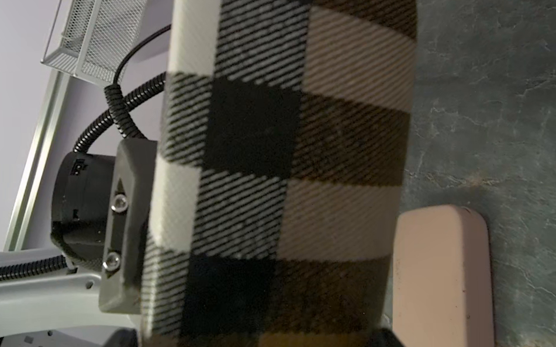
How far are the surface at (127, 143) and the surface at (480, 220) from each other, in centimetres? 26.3 centimetres
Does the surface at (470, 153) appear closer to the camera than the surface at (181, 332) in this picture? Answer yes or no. no
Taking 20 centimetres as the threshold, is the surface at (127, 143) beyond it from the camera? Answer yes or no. no
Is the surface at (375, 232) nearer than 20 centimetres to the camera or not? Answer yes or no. yes
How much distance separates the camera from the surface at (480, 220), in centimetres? 30.7 centimetres
